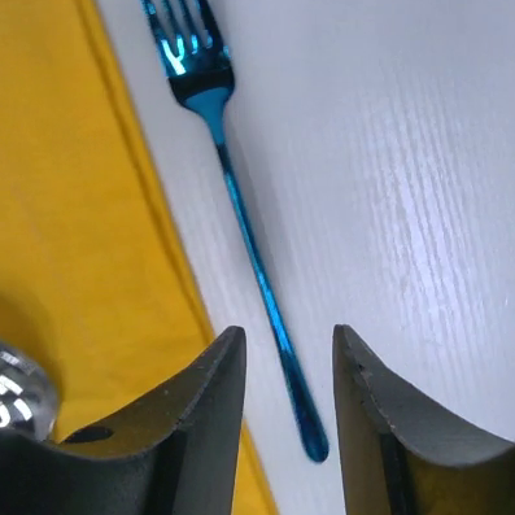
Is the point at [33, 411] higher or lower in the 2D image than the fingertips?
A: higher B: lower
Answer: B
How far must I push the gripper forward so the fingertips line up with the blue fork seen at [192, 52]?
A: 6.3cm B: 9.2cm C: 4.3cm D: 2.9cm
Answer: B
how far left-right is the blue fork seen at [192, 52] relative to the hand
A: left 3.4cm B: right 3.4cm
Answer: A
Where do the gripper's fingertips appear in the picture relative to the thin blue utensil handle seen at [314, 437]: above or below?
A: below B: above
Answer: B
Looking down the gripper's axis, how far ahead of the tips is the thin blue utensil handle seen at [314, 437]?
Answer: 0.7cm
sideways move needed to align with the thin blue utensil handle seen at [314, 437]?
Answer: right 1.0cm
